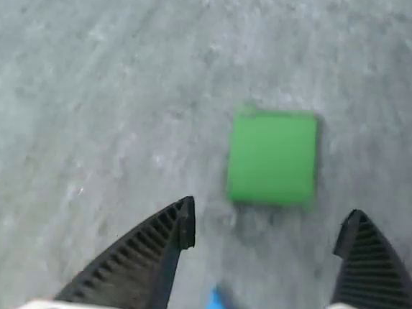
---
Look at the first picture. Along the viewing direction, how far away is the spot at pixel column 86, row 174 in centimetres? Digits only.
16.1
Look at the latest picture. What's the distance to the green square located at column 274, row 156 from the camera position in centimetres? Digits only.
14.0
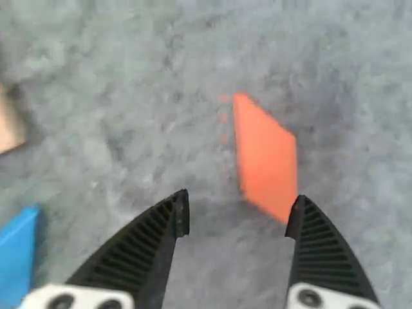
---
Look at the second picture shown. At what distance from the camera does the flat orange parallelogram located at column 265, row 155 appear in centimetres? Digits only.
14.2
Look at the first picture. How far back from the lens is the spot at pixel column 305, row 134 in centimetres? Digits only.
13.9
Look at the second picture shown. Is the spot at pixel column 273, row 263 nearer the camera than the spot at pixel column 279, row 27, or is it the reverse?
spot at pixel column 279, row 27
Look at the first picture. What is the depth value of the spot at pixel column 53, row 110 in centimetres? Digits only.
17.0
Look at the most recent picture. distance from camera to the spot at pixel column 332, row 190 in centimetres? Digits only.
16.5
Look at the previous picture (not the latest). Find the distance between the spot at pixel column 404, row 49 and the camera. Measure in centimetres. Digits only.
14.6
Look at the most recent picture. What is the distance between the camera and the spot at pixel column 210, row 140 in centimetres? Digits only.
13.7
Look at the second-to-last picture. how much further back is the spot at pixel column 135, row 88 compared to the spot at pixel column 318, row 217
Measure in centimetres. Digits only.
2.7
